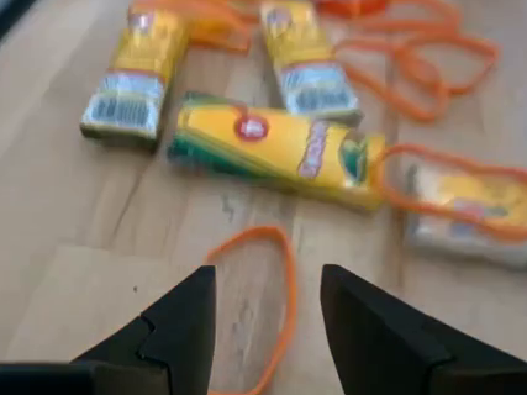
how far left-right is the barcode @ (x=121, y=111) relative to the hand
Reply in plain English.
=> For the fingers to line up with the barcode @ (x=121, y=111), the hand should shift 2.4 inches to the left.
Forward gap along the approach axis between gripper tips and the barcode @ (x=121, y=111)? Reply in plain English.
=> The approach-axis offset between the TCP and the barcode @ (x=121, y=111) is 3.6 inches.
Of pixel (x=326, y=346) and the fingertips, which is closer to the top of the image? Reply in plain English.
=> The fingertips are closer to the top edge than pixel (x=326, y=346).
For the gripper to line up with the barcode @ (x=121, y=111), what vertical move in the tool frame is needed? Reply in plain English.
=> To line the gripper up with the barcode @ (x=121, y=111) in its own frame, it must move 1.4 inches up.
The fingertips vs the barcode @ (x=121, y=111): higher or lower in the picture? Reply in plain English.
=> In the picture, the fingertips appear lower than the barcode @ (x=121, y=111).
